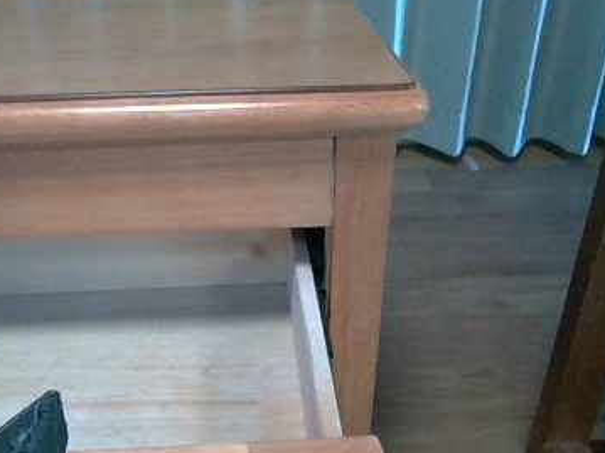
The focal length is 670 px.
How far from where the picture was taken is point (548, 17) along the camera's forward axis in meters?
1.415

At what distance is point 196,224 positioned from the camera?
42.4cm

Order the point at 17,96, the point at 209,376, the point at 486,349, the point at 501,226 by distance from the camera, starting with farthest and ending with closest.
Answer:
the point at 501,226
the point at 486,349
the point at 209,376
the point at 17,96

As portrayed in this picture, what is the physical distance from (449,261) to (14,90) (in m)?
0.866

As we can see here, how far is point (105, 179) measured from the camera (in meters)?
0.401

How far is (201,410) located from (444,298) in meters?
0.667

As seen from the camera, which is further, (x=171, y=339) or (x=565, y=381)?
(x=565, y=381)

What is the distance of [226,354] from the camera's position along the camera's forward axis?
48.6 centimetres

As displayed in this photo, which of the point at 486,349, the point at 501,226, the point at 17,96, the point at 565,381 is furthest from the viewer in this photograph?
the point at 501,226

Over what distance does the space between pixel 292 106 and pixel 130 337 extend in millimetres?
228

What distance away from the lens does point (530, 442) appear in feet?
2.452

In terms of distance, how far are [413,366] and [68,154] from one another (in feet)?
2.075

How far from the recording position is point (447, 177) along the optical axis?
1424mm

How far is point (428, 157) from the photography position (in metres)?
1.509

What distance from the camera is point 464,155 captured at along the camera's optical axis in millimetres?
1516

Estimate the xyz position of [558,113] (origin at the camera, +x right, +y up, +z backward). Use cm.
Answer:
(56.0, 24.6, -150.1)

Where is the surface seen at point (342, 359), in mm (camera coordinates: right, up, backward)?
(30, -98, -491)

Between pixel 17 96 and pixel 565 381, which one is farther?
pixel 565 381

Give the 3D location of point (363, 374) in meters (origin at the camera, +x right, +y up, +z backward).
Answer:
(0.045, -0.112, -0.501)

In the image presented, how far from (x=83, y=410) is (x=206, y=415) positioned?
0.083 meters

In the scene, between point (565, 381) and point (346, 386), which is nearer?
point (346, 386)

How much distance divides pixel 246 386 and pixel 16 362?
17.1 cm

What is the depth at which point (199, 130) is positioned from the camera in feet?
1.253
